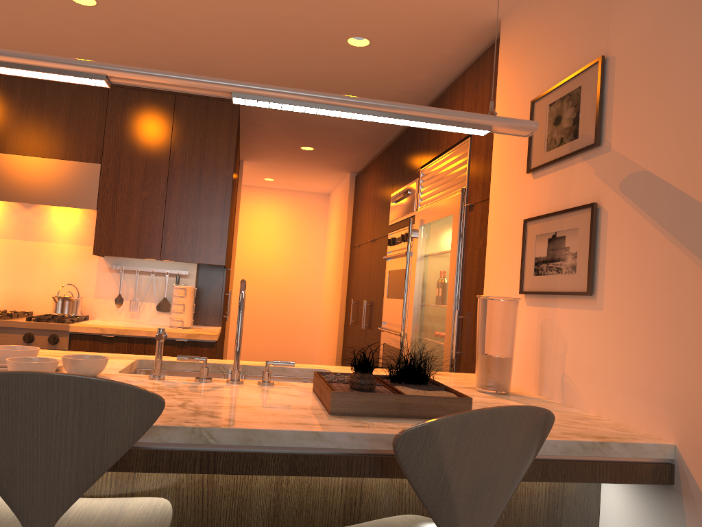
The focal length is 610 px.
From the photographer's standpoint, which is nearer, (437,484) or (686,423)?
(437,484)

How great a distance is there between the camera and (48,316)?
157 inches

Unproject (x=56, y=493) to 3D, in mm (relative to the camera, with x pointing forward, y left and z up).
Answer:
(1141, 553, -432)

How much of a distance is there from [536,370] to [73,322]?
3.04 meters

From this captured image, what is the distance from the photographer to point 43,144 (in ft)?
13.4

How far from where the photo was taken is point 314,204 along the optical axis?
326 inches

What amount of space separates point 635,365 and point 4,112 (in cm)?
411

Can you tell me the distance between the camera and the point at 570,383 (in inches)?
80.3

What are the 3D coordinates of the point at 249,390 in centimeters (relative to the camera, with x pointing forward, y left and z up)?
(186, 31, -39)

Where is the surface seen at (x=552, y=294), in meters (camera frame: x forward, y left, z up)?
(2.17, -0.72, -0.11)

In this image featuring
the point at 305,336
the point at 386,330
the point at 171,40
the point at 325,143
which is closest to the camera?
the point at 171,40

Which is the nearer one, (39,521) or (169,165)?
(39,521)

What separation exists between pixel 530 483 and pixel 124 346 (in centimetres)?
281

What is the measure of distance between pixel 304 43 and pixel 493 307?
1960 mm

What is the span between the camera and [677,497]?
4.96 ft

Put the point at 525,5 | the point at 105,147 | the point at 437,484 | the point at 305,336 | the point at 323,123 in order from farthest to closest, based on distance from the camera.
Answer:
the point at 305,336
the point at 323,123
the point at 105,147
the point at 525,5
the point at 437,484

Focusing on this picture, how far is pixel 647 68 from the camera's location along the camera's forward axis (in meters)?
1.78

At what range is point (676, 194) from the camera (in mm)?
1611

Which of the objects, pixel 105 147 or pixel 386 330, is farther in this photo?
pixel 386 330

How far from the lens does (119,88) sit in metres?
4.20

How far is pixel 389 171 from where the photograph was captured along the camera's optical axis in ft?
16.8

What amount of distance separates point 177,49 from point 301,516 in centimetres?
288

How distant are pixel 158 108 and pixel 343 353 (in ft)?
10.9
